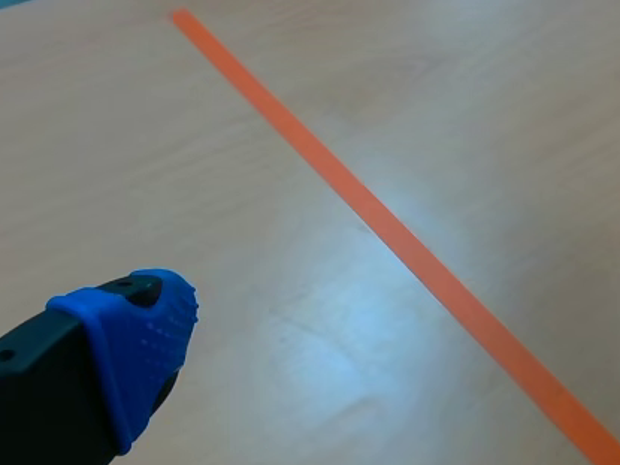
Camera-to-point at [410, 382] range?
0.316 m
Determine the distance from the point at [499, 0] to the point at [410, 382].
0.387 m
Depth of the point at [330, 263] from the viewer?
0.368 m
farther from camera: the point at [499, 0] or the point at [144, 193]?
the point at [499, 0]
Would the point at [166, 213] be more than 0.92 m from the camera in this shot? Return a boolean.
false
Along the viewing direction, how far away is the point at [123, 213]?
0.406 m
